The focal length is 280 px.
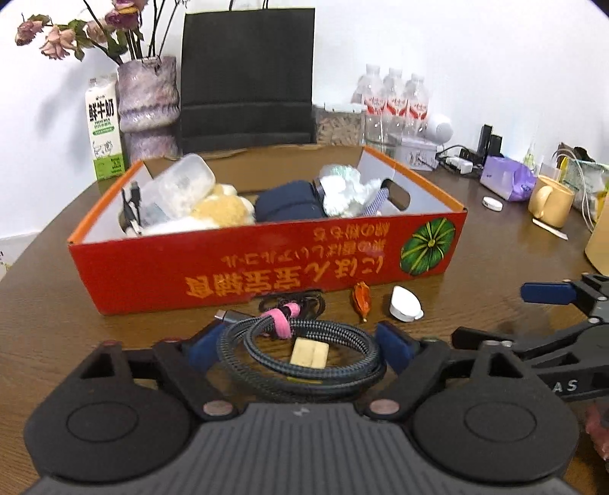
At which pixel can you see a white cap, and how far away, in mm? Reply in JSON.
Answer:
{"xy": [404, 304], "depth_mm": 210}

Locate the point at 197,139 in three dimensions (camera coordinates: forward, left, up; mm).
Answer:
(502, 207, 228)

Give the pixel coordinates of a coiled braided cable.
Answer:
[306, 370]

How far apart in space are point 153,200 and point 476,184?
0.628 m

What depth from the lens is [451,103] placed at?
63.7cm

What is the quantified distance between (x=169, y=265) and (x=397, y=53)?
0.708 m

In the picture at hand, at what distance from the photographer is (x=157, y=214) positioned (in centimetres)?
22.8

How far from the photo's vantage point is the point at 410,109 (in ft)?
1.949

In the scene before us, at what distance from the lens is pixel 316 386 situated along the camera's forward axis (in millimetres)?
113

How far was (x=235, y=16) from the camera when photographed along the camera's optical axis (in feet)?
1.264

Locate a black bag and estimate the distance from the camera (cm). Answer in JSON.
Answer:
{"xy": [247, 76], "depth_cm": 45.6}

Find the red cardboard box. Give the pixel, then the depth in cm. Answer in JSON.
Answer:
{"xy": [267, 266], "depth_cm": 20.3}

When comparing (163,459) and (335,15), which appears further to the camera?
(335,15)

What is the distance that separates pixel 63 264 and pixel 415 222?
1.240 feet

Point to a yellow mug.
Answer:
(550, 200)

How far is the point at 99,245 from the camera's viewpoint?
6.25 inches

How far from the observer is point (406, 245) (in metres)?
0.225

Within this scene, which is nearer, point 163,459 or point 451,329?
point 163,459

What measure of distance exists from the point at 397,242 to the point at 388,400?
17.4cm

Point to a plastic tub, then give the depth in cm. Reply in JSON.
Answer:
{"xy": [179, 186], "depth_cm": 23.3}

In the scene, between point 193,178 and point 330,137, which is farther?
point 330,137

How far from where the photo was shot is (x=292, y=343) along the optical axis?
18.9 cm

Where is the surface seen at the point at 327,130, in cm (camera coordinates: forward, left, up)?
(54.2, -5.2, 25.5)
